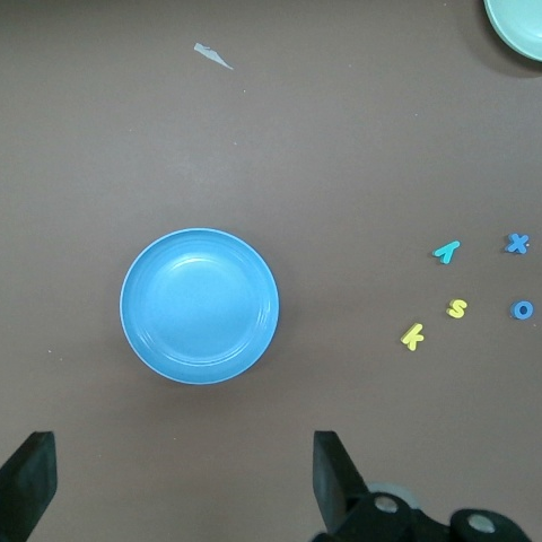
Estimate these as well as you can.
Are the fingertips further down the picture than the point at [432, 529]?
no
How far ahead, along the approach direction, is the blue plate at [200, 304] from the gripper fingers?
398 millimetres
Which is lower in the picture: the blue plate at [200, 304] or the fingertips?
the fingertips
